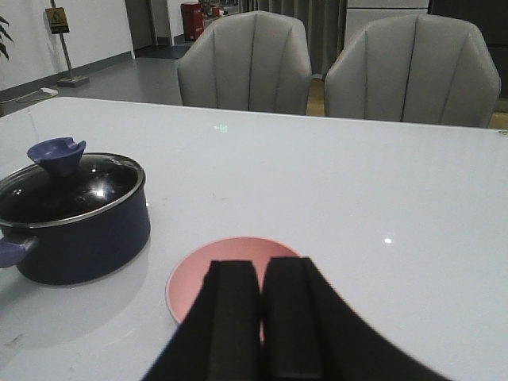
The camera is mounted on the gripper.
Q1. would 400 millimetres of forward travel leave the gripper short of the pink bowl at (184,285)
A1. No

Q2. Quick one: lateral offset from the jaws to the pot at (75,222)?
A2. Left: 184 millimetres

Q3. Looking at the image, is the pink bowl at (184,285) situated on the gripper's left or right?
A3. Left

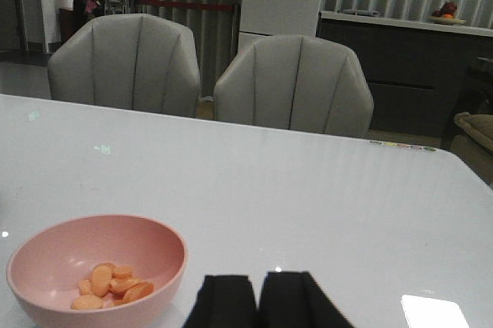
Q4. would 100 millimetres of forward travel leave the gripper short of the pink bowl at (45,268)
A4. Yes

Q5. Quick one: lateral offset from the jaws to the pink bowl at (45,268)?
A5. Left: 172 millimetres

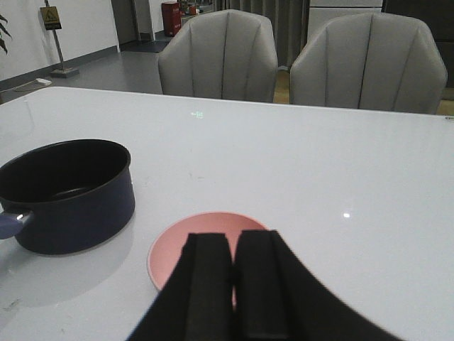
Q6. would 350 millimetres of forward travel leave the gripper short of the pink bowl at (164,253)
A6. No

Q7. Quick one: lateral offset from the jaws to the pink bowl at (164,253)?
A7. Left: 69 millimetres

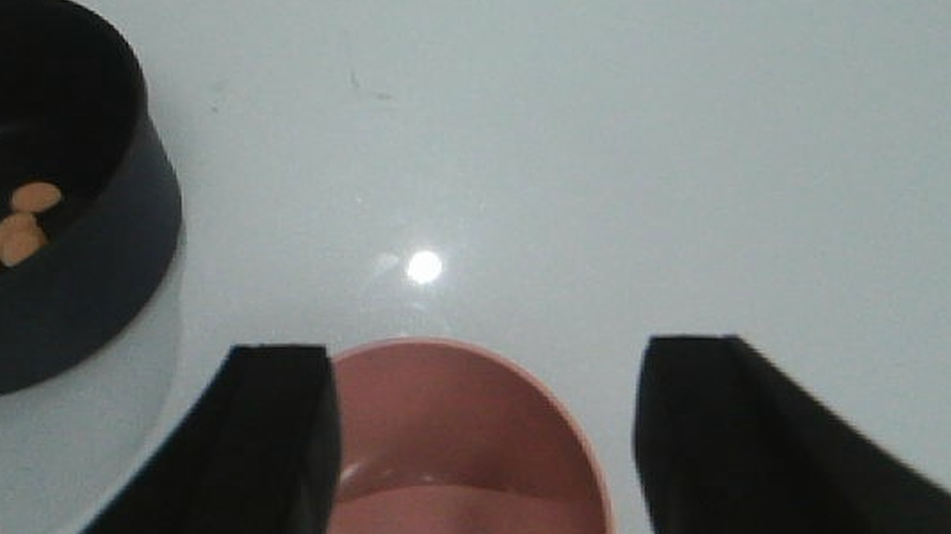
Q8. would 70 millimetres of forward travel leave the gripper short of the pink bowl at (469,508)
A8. Yes

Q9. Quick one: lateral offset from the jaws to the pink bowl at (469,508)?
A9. Left: 4 millimetres

